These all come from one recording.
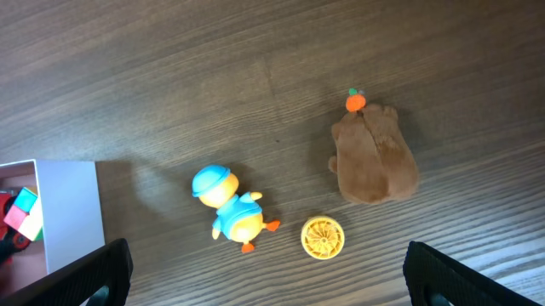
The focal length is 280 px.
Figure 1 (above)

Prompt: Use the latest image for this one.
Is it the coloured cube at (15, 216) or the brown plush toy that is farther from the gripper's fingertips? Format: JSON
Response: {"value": "coloured cube"}

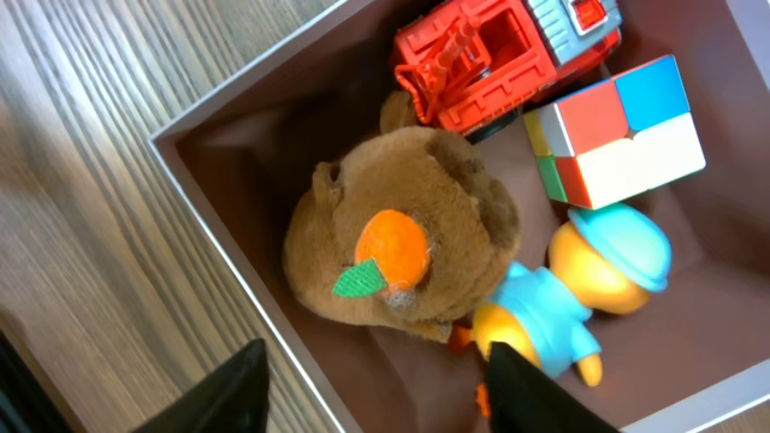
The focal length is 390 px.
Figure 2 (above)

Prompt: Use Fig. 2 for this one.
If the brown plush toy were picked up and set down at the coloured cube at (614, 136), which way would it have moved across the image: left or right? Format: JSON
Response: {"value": "right"}

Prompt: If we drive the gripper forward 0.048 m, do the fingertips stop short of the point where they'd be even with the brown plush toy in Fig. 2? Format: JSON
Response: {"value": false}

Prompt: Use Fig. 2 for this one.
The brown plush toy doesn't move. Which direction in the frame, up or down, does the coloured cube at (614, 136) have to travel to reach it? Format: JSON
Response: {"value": "down"}

